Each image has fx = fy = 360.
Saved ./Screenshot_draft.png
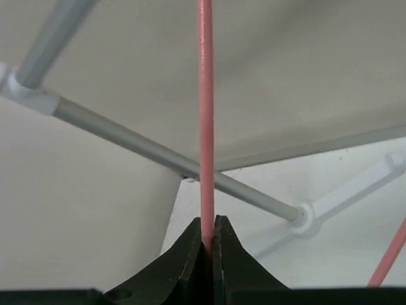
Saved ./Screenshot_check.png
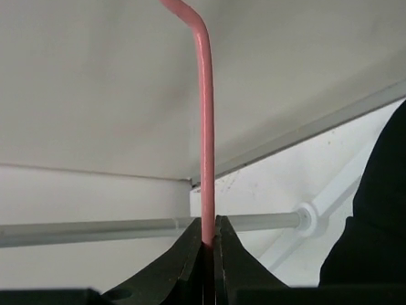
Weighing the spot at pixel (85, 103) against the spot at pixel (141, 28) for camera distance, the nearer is the spot at pixel (141, 28).
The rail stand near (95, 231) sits 38.1 cm from the camera.
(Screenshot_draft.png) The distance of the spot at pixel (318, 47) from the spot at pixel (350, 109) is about 14.3 cm.
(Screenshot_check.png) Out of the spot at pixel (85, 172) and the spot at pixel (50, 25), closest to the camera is the spot at pixel (50, 25).
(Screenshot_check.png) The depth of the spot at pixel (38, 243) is 35.5 cm.
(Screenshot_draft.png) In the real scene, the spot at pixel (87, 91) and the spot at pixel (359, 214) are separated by 58.1 cm, point to point.
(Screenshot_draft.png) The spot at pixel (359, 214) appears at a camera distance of 53.5 cm.
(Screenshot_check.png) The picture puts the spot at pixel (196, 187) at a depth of 96.3 cm.
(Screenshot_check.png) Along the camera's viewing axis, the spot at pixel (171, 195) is 103.1 cm out.
